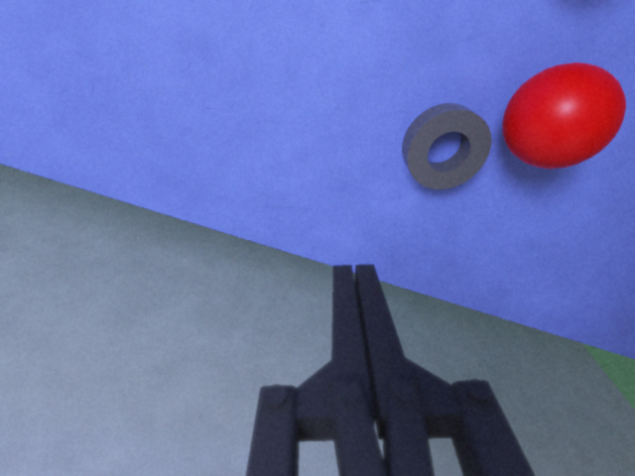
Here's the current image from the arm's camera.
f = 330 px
Measured in 3D, the distance from the ball at <564, 115> to the point at <572, 68> is 3.1 cm.
In camera coordinates, the ball at <564, 115> has a depth of 19.7 cm.
Looking through the camera, the point at <572, 68> is about 20.1 cm away.
The distance between the camera and the point at <188, 332> comes out to 62.1 cm.
